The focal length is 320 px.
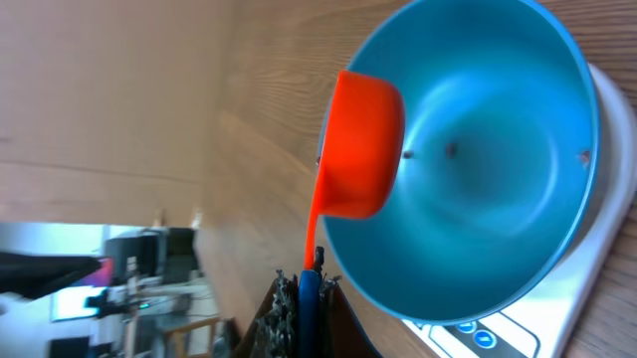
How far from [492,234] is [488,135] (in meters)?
0.059

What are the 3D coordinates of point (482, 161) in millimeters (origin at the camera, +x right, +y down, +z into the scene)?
(102, -10, 197)

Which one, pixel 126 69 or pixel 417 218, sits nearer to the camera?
pixel 417 218

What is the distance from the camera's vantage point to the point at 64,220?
82.3 cm

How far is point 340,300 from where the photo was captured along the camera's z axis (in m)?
0.077

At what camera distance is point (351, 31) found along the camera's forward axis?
397 millimetres

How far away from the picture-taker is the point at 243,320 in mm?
602

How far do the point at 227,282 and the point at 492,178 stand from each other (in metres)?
0.633

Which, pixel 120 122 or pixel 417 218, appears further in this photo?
pixel 120 122

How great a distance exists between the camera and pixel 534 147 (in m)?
0.173

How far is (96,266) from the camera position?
0.759ft

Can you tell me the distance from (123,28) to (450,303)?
34.13 inches

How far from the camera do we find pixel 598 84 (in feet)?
0.538

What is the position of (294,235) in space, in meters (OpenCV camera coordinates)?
(-0.031, 0.083, 0.469)

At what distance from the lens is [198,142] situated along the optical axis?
927 mm

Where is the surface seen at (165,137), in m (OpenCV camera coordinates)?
(-0.409, -0.109, 0.878)

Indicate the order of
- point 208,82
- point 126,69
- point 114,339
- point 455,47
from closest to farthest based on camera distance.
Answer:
point 455,47, point 126,69, point 208,82, point 114,339

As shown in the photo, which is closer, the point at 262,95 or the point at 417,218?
the point at 417,218

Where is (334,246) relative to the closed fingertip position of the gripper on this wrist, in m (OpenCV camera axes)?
(0.013, 0.011, 0.122)

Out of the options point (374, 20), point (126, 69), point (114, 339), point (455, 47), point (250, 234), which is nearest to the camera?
point (455, 47)

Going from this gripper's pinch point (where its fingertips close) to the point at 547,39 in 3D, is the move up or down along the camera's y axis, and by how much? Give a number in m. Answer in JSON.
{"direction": "up", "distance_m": 0.091}

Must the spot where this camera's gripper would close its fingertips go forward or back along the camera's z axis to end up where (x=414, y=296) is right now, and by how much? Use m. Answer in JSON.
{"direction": "forward", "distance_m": 0.084}

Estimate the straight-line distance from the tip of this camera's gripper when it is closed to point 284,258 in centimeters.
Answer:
40.7

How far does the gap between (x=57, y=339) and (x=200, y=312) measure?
1.177 m

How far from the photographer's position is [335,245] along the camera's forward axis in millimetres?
218

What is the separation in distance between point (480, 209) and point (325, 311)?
0.528ft

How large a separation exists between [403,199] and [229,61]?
75.7 centimetres
